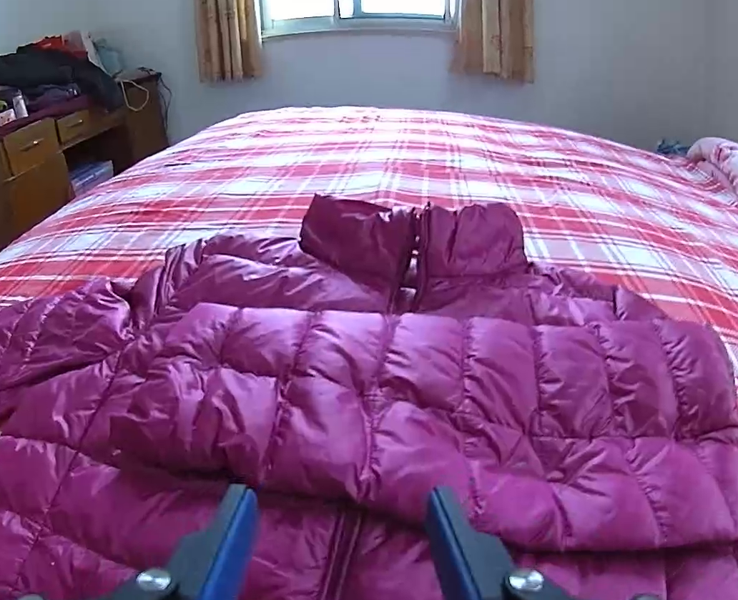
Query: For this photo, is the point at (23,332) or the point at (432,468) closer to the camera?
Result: the point at (432,468)
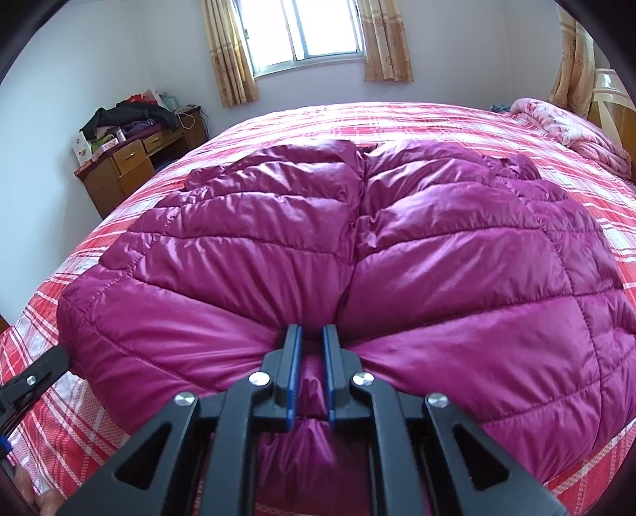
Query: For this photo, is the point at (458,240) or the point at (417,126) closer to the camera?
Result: the point at (458,240)
